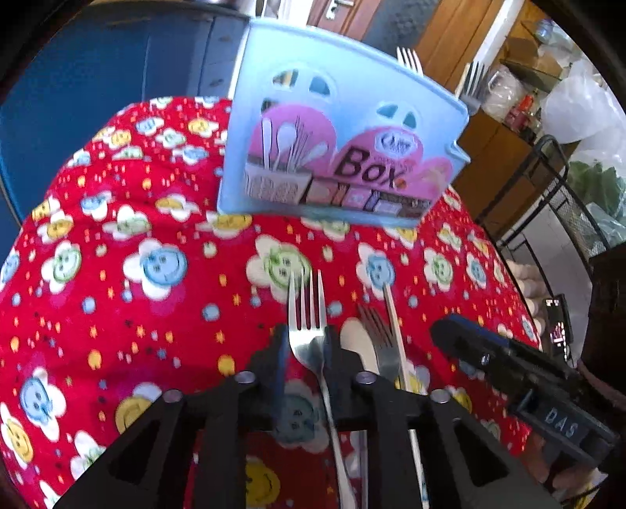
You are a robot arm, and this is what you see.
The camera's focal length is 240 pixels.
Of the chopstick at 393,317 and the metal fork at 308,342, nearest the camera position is the metal fork.
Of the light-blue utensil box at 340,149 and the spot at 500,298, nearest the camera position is the light-blue utensil box at 340,149.
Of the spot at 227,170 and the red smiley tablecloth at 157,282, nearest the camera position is the red smiley tablecloth at 157,282.
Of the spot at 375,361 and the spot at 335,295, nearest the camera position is the spot at 375,361.
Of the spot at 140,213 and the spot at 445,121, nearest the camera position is the spot at 445,121.
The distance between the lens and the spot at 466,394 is 13.6 centimetres.
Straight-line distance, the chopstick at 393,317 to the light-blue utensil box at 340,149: 11.4 centimetres.
